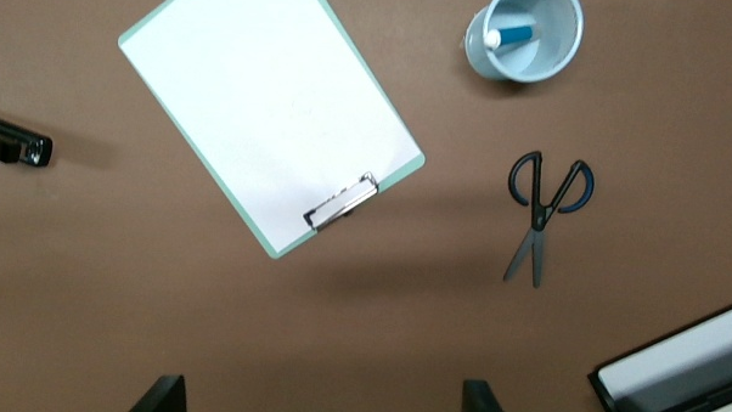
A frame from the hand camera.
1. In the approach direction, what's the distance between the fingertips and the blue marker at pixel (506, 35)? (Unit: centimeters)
29.3 cm.
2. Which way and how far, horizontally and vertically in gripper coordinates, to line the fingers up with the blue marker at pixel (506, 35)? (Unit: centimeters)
Right by 15.0 cm / up by 19.7 cm.
